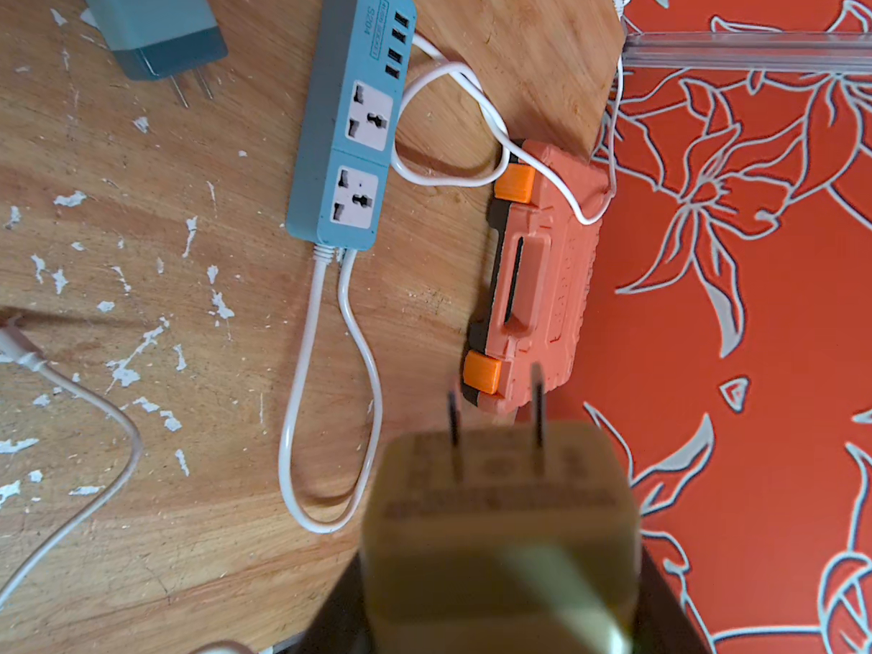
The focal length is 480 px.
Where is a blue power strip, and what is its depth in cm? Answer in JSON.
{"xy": [369, 13], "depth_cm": 29.1}
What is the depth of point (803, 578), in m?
0.560
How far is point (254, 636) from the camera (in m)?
0.360
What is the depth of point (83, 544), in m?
0.250
